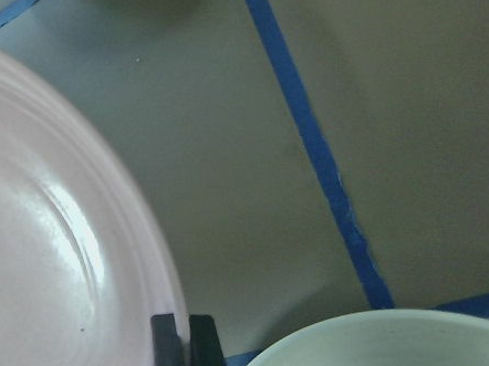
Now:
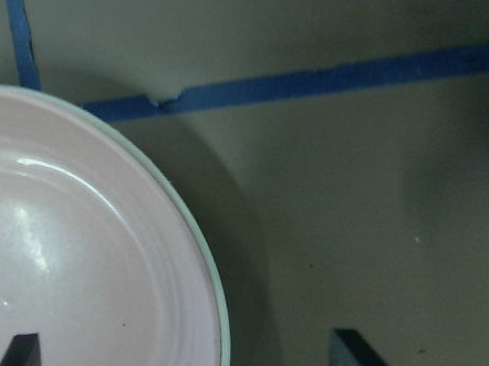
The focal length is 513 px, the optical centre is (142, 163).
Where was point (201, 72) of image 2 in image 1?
out of view
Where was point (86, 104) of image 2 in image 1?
[454, 306]
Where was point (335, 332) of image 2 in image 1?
on the gripper
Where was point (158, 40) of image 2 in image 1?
out of view
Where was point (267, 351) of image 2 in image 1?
out of view
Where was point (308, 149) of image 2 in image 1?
out of view
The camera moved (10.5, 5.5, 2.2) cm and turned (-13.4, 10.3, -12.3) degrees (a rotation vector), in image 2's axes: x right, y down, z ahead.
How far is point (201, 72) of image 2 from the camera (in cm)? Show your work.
Same point in image 1: out of view, so can't triangulate
Estimated depth: about 20.8 cm
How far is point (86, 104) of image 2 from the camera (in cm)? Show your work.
Same point in image 1: (454, 306)
Lens distortion: small
With the camera's turn undone = (454, 306) rotated by (13.4, -10.3, 12.3) degrees = (309, 223)
Shift in x = 309 - 86 = 223 px
Pixels from centre = 309 - 142 = 167 px
Depth = (focal length * move right - pixels from centre * move ahead) / shift = (513 * 10.5 - 167 * 2.2) / 223 = (5386.5 - 367.4) / 223 = 5019.1 / 223 = 22.5 cm
